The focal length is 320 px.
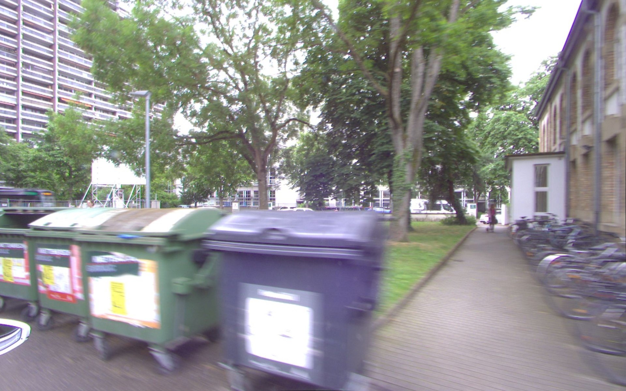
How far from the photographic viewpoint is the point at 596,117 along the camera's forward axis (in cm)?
967

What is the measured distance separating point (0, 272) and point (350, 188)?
14.4m

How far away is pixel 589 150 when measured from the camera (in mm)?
10089

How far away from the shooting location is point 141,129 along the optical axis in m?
12.6

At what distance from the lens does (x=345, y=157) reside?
18773 mm

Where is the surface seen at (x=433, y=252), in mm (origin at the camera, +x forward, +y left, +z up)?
(9406, -3529, -1431)

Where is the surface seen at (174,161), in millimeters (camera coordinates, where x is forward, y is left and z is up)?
(17855, 7746, 2152)

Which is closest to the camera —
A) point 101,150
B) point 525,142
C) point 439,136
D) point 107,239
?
point 107,239

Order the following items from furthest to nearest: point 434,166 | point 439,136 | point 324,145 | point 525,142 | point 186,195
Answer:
1. point 186,195
2. point 525,142
3. point 324,145
4. point 434,166
5. point 439,136

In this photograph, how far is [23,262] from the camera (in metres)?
4.27

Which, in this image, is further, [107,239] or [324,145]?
[324,145]

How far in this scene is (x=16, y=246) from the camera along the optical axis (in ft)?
14.1

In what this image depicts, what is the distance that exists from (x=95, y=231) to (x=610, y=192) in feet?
40.0

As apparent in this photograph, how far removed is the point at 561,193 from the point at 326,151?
14028 millimetres

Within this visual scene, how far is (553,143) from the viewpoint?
59.2 ft

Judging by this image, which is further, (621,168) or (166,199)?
(166,199)

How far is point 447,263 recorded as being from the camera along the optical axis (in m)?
8.89

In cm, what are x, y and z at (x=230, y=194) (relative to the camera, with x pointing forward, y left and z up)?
(5447, 1413, 109)

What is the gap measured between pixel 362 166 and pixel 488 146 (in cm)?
2126

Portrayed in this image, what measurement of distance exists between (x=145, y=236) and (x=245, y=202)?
58.5 meters

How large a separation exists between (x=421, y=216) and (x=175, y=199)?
4309cm

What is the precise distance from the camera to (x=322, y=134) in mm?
22491

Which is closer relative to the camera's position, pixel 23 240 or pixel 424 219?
pixel 23 240
